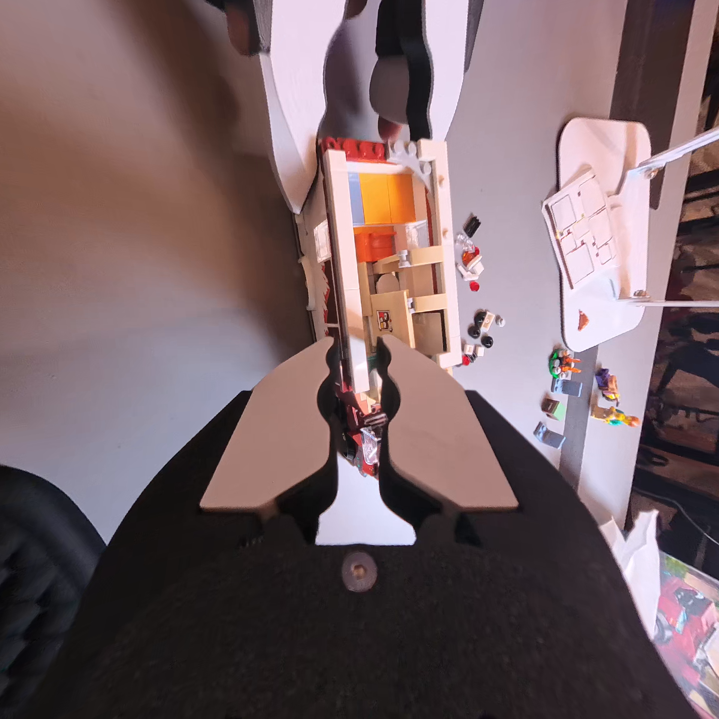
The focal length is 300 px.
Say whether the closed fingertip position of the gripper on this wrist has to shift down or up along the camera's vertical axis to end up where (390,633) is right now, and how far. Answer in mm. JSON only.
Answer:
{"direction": "down", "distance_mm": 47}

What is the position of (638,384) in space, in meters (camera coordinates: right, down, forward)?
(0.384, 0.034, 0.415)

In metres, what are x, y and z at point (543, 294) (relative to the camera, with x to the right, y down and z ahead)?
(0.184, -0.065, 0.302)

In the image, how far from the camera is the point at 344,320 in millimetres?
143

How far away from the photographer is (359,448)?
165 mm

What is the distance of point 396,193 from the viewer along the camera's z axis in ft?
0.510

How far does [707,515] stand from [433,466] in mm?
1594

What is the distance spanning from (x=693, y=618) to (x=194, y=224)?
624 millimetres

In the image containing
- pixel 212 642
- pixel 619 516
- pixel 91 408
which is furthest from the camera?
pixel 619 516

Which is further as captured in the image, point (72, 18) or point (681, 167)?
point (681, 167)

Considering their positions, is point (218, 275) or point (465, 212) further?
point (465, 212)

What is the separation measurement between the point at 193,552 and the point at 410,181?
0.173 metres

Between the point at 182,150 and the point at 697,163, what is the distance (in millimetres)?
3173

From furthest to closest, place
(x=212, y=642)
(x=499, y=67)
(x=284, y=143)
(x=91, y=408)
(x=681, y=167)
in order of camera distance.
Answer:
(x=681, y=167) > (x=499, y=67) > (x=91, y=408) > (x=284, y=143) > (x=212, y=642)

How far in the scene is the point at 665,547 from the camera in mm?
1508

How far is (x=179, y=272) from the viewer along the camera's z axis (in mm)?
163

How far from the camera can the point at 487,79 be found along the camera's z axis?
0.779ft

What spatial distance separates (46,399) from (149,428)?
0.147ft

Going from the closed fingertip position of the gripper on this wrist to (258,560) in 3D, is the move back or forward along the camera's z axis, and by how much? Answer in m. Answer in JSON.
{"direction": "back", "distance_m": 0.093}

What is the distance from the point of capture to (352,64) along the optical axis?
0.623 feet

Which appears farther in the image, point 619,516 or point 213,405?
point 619,516

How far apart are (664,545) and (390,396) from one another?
89.36 inches

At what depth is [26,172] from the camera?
0.436 feet

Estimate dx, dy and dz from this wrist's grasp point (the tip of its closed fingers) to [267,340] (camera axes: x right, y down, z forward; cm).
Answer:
(-5.7, -0.4, 4.4)

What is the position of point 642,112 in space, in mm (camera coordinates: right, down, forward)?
(315, -275, 336)

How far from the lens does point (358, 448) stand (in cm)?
16.6

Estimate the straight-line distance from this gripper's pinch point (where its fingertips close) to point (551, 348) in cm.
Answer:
26.8
